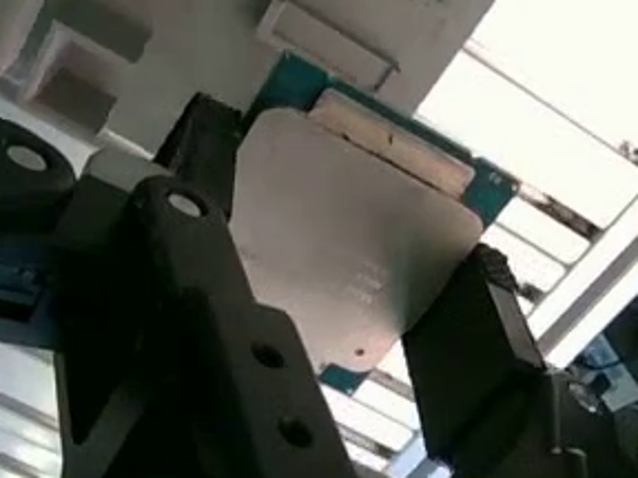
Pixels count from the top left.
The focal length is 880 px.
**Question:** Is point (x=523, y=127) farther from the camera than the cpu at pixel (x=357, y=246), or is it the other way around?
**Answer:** Point (x=523, y=127).

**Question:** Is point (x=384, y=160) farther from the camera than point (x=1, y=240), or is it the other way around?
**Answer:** Point (x=384, y=160).

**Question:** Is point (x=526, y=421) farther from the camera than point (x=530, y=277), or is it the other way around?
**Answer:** Point (x=530, y=277).

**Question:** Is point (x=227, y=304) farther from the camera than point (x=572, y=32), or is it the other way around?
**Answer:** Point (x=572, y=32).

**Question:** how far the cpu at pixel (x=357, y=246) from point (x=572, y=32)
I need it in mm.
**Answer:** Approx. 242mm.

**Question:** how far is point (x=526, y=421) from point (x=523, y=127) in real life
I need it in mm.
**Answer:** Approx. 271mm.

